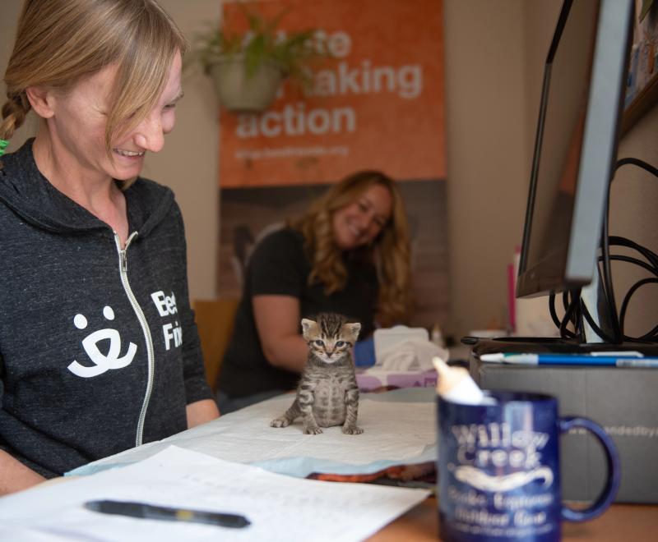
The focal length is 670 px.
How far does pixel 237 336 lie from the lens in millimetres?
2252

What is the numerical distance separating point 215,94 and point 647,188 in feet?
8.79

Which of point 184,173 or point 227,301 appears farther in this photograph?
point 184,173

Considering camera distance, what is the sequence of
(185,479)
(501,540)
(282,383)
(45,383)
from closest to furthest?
(501,540) → (185,479) → (45,383) → (282,383)

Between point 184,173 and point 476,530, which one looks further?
point 184,173

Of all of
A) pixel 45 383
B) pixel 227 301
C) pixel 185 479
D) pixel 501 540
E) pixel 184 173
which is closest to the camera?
pixel 501 540

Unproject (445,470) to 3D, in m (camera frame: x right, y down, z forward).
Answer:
(0.08, 0.14, 0.45)

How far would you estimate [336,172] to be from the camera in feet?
10.3

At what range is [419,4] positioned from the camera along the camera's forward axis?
3076 millimetres

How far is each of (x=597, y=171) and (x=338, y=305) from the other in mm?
1844

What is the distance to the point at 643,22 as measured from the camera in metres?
0.96

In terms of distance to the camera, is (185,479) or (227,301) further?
(227,301)

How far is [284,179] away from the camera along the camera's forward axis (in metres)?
3.20

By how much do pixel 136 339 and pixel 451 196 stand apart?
2.26 meters

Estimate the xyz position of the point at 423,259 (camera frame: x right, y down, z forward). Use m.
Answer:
(0.43, -0.05, 2.99)

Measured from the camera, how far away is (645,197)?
1.01 meters

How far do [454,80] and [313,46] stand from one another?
682 mm

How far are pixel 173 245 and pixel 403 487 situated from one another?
2.72ft

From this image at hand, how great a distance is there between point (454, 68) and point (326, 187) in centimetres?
82

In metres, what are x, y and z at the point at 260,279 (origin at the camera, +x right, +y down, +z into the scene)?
(-0.22, 0.03, 2.15)

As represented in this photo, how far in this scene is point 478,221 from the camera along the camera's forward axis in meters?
3.10

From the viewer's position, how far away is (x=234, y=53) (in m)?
3.04

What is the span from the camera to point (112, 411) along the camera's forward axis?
104cm
